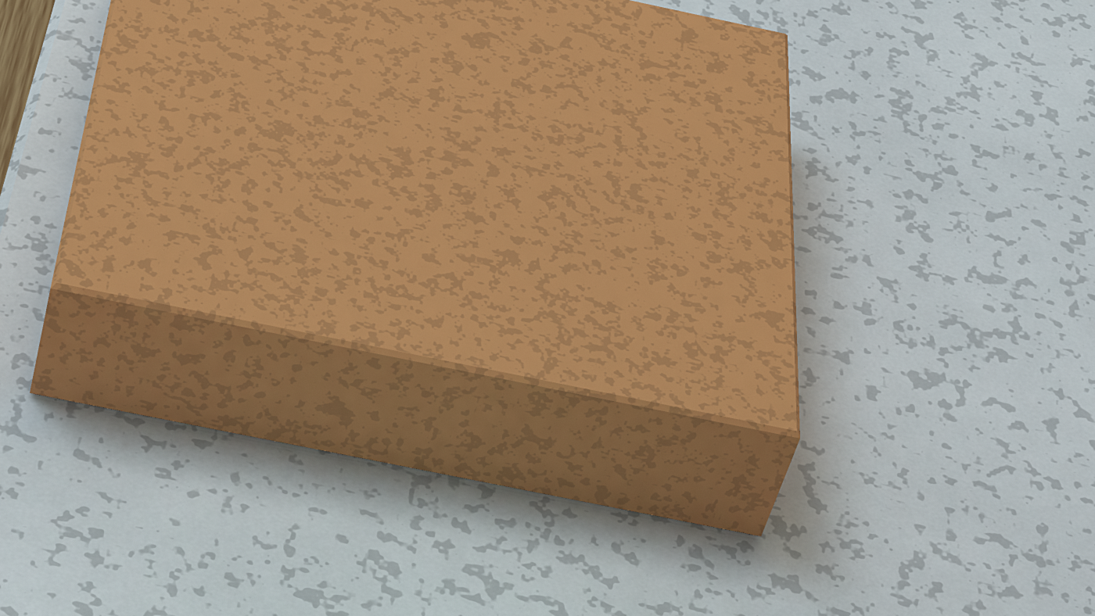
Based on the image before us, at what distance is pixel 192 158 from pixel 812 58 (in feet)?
0.536

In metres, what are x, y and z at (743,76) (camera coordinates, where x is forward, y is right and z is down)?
(0.681, 0.037, -0.044)

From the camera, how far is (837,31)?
74.5cm

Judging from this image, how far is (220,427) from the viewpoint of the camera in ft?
2.006

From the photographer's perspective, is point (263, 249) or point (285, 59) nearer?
point (263, 249)

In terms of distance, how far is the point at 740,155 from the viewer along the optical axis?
662 mm

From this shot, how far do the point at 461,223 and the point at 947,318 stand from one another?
0.355ft

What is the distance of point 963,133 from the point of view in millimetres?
729

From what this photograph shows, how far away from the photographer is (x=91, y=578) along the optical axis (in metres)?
0.581

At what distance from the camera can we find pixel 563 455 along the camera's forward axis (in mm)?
613

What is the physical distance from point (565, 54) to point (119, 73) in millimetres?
88

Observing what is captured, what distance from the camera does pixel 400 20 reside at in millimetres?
668

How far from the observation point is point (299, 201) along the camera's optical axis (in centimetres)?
62.2

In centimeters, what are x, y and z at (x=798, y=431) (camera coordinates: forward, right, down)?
(60.9, 4.3, 2.1)

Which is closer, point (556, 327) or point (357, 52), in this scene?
point (556, 327)

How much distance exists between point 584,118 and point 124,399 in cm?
10.7

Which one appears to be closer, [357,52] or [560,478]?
[560,478]
